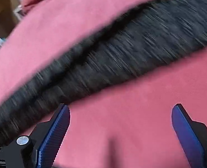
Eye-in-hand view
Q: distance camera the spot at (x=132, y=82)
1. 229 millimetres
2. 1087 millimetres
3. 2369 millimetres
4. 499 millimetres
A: 1. 229 millimetres
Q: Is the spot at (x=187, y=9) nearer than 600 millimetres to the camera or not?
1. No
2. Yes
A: 2. Yes
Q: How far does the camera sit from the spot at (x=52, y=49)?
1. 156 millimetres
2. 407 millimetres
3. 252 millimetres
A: 2. 407 millimetres
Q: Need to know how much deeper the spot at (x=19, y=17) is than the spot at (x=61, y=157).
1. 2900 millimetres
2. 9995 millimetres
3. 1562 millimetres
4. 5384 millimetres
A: 3. 1562 millimetres
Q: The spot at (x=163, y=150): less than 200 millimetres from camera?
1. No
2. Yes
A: 2. Yes
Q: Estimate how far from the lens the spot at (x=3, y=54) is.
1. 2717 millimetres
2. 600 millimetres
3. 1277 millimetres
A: 2. 600 millimetres
